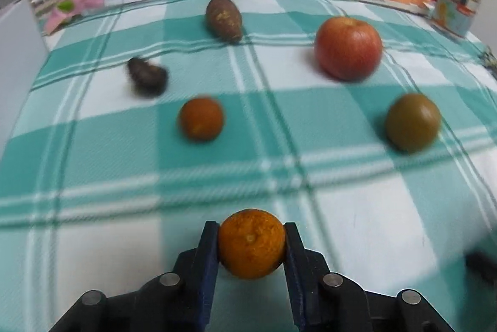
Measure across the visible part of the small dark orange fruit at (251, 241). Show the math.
Actual span ≈ 3.0 cm
Opposite edges: (251, 208), (251, 279)
Apparent span = 279 − 208 = 71 px
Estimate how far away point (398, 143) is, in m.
0.181
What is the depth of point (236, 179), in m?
0.167
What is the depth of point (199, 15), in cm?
31.1
